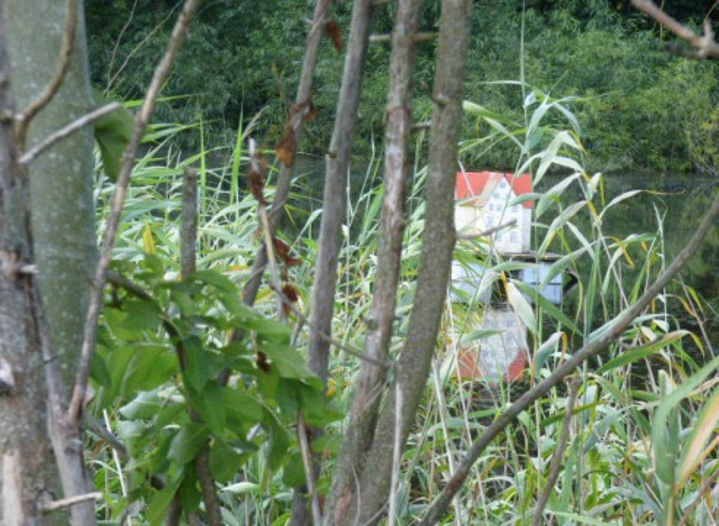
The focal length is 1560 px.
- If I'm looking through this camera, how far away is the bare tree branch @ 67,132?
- 2.56 metres
